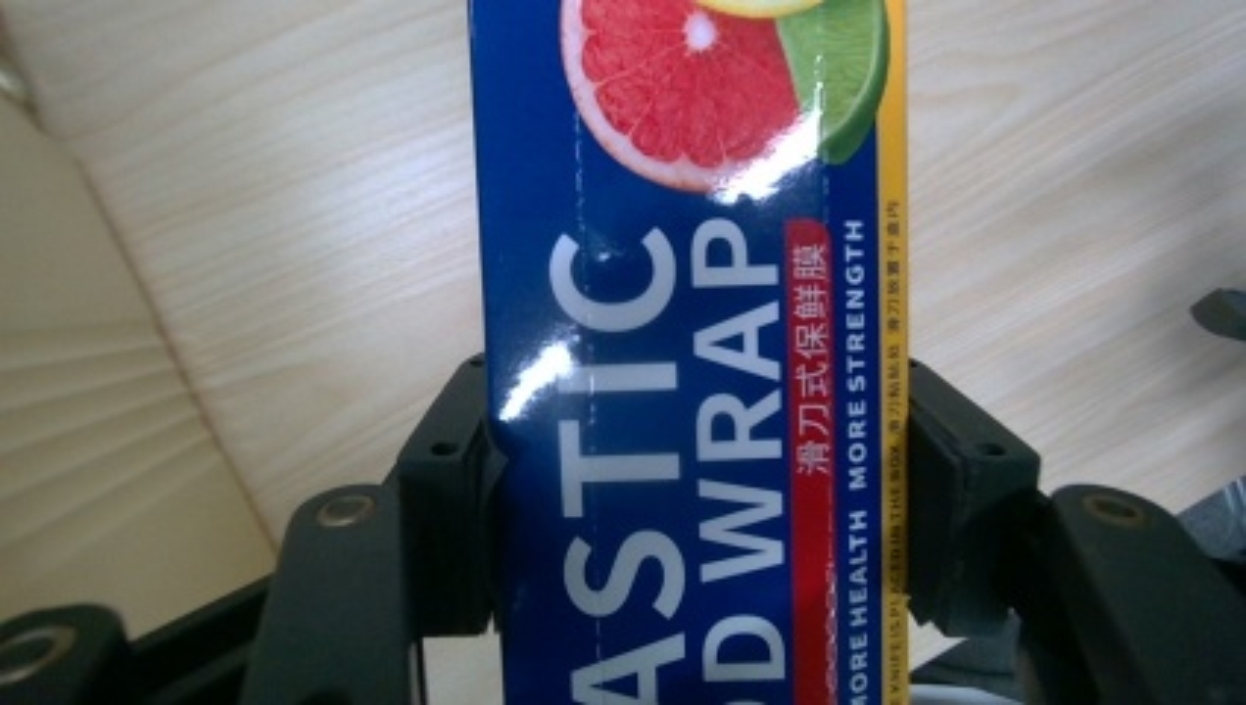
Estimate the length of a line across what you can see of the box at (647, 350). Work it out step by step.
Actual span ~ 5.2 cm
Edges: (490, 353), (907, 347)
Apparent span = sqrt((907 - 490)**2 + (353 - 347)**2) = 417 px
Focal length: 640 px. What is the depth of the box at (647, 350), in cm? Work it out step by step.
Distance from the camera = focal length * actual span / apparent span = 640 * 5.2 / 417 = 8.0 cm
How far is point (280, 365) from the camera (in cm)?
24.0
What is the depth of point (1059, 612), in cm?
6.4
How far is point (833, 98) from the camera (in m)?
0.078
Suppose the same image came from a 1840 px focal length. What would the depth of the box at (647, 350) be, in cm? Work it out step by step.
Distance from the camera = focal length * actual span / apparent span = 1840 * 5.2 / 417 = 22.9 cm
